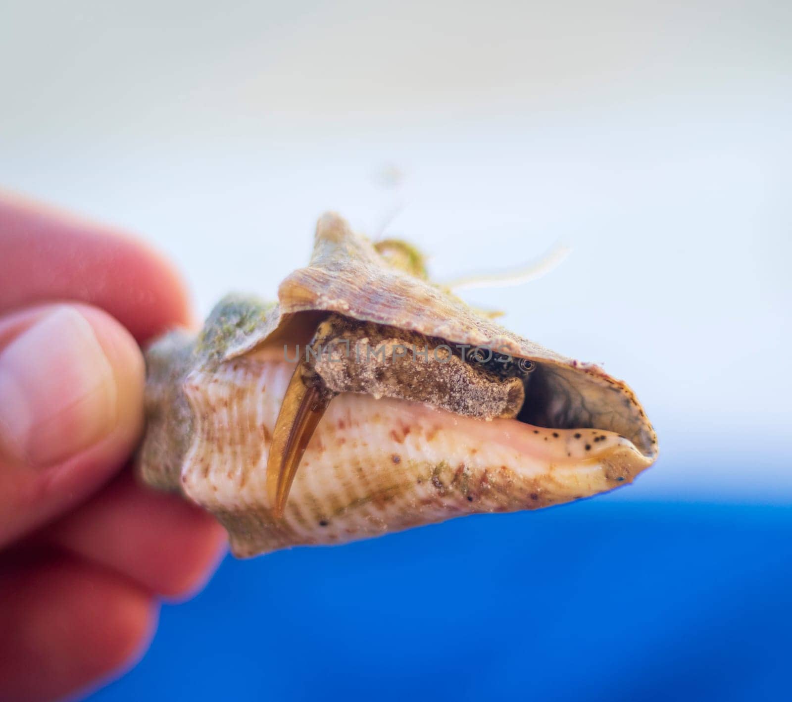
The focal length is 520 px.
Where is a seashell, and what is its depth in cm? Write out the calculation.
Location: (374, 408)
Opposite edges: (149, 400), (648, 420)
Apparent size = sqrt((648 - 149)**2 + (420 - 400)**2) = 499 px
Physical size ~ 5.5 cm
Depth = focal length * physical size / apparent size = 520 * 5.5 / 499 = 5.7 cm
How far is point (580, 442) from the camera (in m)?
0.06
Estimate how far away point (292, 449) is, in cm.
5.6
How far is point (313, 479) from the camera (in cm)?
5.9
